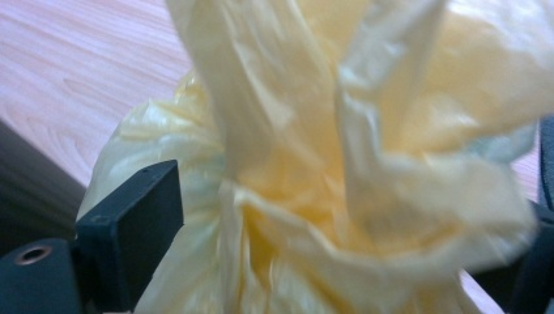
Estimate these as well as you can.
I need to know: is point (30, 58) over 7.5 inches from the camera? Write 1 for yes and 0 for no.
1
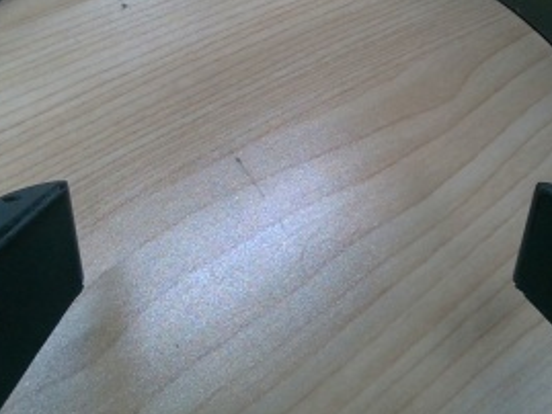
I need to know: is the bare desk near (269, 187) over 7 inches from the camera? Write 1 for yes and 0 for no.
0
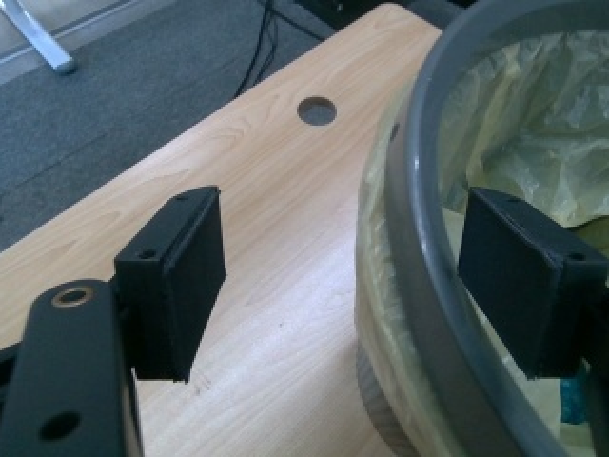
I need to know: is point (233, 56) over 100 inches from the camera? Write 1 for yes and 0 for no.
0
